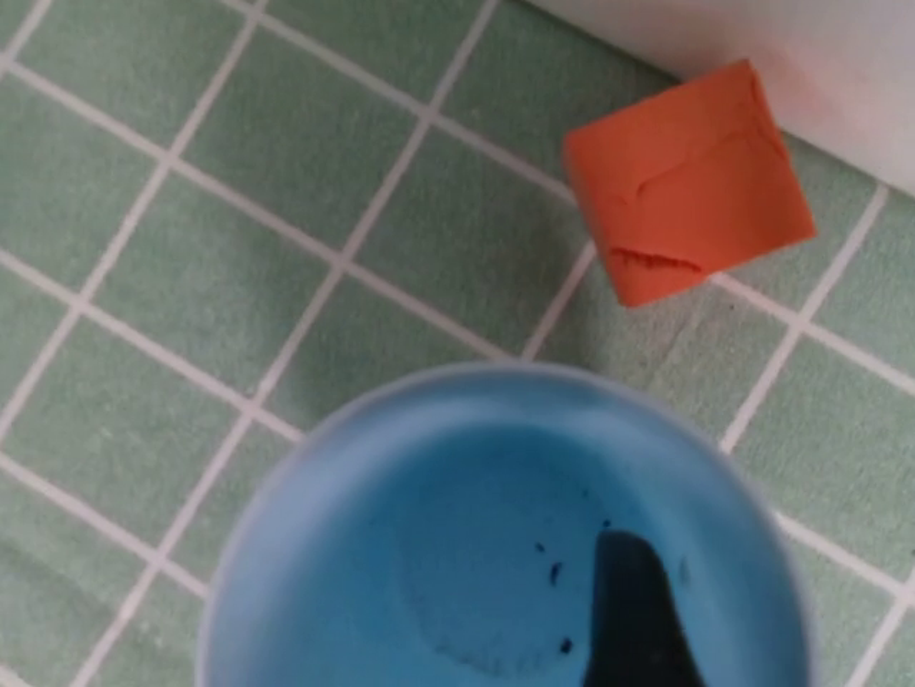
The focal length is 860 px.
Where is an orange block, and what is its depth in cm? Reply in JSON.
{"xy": [684, 182], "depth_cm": 18.8}
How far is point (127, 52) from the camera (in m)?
0.233
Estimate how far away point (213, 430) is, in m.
0.222
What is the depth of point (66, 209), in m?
0.230
